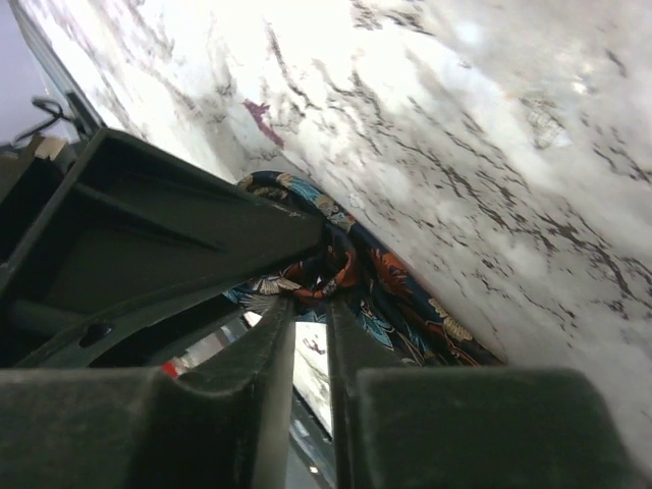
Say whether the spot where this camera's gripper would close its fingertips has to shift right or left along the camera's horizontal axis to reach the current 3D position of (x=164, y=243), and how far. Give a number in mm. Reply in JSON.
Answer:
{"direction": "left", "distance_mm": 48}

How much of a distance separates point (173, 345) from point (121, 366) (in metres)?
0.019

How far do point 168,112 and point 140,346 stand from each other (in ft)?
0.518

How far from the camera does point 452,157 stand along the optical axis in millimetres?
97

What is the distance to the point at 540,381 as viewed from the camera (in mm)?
33

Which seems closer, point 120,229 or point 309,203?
point 120,229

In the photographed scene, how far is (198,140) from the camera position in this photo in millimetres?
228

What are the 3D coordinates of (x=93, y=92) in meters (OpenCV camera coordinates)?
(-0.236, -0.155, 0.396)

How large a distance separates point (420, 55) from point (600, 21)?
0.037 m

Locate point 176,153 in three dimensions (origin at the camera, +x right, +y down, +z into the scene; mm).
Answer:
(-103, -63, 271)

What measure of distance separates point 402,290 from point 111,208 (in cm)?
9.6

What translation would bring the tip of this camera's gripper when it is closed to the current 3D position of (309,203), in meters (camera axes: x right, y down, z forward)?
(-0.001, -0.036, 0.002)

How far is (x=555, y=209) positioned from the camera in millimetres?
83

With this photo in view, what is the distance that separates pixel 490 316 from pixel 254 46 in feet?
0.392

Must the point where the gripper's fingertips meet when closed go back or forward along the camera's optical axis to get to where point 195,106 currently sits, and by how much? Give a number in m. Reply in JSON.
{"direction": "forward", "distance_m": 0.060}

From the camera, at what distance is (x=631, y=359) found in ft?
0.280

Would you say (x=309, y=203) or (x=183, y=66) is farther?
(x=183, y=66)

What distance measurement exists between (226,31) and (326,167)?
67 millimetres

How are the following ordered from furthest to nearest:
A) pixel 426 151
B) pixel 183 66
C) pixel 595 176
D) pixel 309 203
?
pixel 183 66, pixel 309 203, pixel 426 151, pixel 595 176

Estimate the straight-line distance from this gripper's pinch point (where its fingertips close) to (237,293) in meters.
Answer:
0.028

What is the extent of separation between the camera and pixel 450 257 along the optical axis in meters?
0.114

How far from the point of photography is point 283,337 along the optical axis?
10.3 centimetres

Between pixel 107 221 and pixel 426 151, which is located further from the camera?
pixel 107 221

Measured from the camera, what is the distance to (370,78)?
4.18 inches

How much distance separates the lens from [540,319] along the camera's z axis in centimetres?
9.9

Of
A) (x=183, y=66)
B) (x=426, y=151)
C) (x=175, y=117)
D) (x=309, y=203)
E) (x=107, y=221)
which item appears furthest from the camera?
(x=175, y=117)

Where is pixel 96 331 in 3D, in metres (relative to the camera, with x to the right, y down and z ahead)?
(-0.064, 0.023, 0.108)
